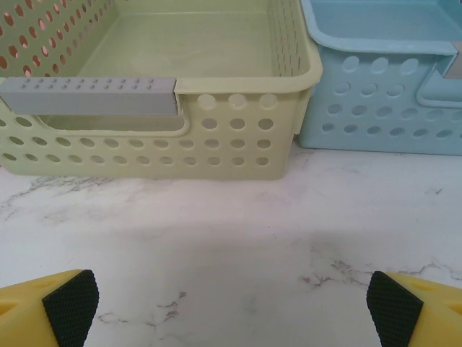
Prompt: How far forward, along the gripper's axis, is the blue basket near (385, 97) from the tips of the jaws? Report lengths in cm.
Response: Approx. 9.9 cm

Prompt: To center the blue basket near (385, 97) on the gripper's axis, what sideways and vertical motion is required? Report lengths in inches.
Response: 3.5 in right / 1.7 in up

